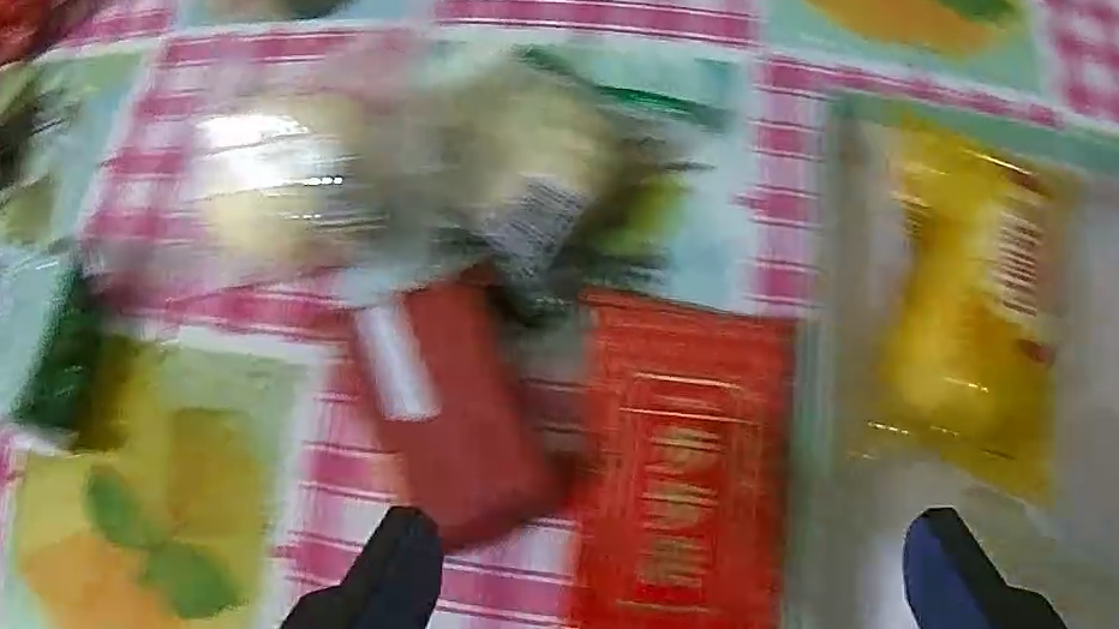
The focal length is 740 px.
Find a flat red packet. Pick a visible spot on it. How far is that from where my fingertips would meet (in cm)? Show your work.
Where the fingertips would meet: pixel (666, 516), depth ≈ 13.1 cm
Flat red packet: pixel (672, 509), depth ≈ 18.3 cm
Ahead = object depth - fingertip depth = 18.3 - 13.1 = 5.2 cm
Right of the fingertips ≈ 0.2 cm
Down from the fingertips ≈ 1.2 cm
Straight-line distance = √(ahead² + right² + down²) = √(5.2² + 0.2² + 1.2²) = 5.3 cm
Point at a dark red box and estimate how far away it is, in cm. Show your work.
Location: (456, 413)
Opposite edges: (402, 295), (503, 534)
Apparent size = √((503 - 402)² + (534 - 295)²) = 259 px
Real size ≈ 6.7 cm
Distance from the camera = focal length × real size / apparent size = 740 × 6.7 / 259 = 19.1 cm
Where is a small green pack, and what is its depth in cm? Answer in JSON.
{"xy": [36, 341], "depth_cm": 16.9}
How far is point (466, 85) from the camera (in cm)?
23.8
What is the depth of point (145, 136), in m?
0.228
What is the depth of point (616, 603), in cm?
17.5
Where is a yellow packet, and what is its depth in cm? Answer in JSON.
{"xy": [973, 329], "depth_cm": 16.8}
